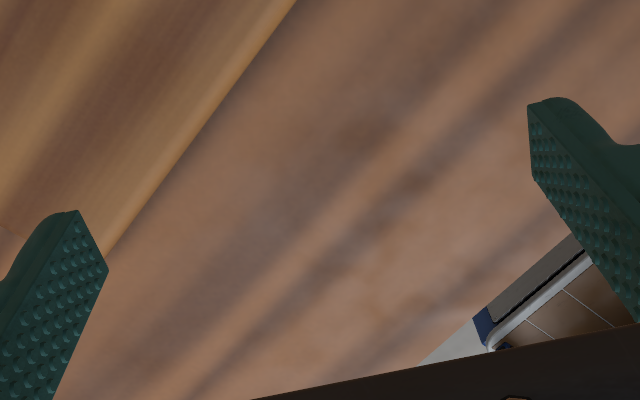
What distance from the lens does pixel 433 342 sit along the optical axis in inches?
13.22

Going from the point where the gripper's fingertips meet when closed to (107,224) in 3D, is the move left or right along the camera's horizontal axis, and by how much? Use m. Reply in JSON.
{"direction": "left", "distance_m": 0.090}

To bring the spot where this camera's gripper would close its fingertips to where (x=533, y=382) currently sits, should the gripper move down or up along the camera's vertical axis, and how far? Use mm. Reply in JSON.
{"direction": "down", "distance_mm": 20}

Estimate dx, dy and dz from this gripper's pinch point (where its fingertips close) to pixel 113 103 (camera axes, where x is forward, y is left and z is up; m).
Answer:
(0.089, 0.078, 0.036)

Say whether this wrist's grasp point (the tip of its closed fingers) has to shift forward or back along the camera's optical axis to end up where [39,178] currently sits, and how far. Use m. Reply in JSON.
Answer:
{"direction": "forward", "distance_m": 0.105}

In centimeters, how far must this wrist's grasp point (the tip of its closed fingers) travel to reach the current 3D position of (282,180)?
13.1

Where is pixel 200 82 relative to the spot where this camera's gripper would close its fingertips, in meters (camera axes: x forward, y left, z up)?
(0.086, 0.043, 0.044)

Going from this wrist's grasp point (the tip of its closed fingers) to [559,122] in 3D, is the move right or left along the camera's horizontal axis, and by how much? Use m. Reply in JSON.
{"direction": "right", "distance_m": 0.055}

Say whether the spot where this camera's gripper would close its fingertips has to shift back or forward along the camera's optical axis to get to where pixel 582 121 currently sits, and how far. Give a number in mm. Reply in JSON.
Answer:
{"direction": "back", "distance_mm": 25}

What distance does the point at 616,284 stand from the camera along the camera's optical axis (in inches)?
4.31

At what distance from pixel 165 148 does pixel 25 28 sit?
0.067 meters

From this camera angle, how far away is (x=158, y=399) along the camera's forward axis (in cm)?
35.1

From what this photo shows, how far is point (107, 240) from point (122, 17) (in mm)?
101

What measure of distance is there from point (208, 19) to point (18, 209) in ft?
0.393

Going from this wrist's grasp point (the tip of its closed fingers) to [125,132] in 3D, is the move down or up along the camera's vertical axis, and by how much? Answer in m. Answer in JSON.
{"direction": "up", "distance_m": 0.025}

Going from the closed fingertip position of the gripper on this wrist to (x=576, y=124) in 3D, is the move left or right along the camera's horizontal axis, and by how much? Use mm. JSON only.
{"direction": "right", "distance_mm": 57}

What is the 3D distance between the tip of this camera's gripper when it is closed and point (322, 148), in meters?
0.124

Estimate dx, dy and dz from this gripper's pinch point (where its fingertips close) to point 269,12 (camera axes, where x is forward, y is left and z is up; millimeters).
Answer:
(74, 15, 68)

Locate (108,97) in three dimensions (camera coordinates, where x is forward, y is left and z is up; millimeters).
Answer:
(241, 83, 40)

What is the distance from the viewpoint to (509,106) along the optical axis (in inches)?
10.54
